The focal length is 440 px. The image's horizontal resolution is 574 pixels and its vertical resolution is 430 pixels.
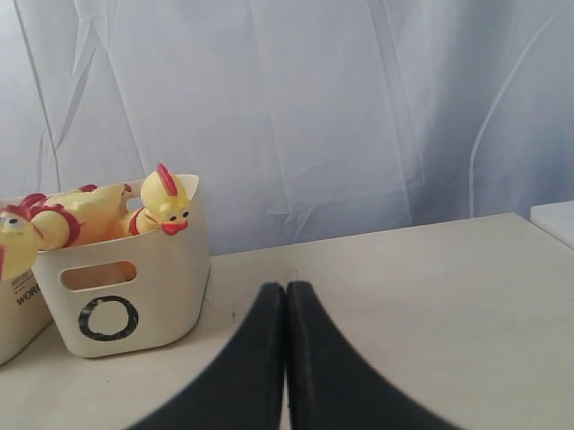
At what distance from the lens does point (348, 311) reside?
523 mm

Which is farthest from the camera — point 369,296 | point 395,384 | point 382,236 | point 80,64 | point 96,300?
point 80,64

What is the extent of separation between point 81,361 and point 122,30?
0.52m

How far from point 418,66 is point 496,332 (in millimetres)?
461

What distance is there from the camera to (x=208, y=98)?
76.7cm

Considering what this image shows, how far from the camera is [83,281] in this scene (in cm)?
48.4

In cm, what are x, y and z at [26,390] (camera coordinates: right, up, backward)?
(-27.6, -20.7, -47.5)

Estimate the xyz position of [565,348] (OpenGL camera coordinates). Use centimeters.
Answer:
(26.0, -14.1, -41.5)

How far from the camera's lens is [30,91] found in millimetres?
772

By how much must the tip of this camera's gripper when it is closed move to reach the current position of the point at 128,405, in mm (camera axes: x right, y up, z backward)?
(-151, -171, -312)

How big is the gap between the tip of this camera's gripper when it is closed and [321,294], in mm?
458

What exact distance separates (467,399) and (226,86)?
58.4 cm

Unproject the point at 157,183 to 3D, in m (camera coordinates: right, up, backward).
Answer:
(-0.109, 0.011, -0.376)

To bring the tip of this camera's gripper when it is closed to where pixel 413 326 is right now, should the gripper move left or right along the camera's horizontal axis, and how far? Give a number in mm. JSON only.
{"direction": "right", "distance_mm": 138}

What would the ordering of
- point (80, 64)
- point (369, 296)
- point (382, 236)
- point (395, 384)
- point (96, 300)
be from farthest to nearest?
point (80, 64), point (382, 236), point (369, 296), point (96, 300), point (395, 384)

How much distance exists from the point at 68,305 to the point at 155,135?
0.39 metres

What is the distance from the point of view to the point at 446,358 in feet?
1.40

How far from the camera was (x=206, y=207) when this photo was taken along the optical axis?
0.83 metres

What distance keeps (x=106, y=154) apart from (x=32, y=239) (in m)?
0.49

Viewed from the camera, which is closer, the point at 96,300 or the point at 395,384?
the point at 395,384

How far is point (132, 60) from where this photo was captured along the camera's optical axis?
2.463 ft

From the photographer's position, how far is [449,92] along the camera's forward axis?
759mm

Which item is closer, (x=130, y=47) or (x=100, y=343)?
(x=100, y=343)

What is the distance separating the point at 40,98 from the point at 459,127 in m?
0.73

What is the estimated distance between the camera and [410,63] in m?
0.74

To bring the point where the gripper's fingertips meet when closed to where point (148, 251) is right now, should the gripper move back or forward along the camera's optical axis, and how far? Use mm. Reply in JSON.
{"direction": "forward", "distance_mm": 342}

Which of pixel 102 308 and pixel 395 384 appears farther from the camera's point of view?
pixel 102 308
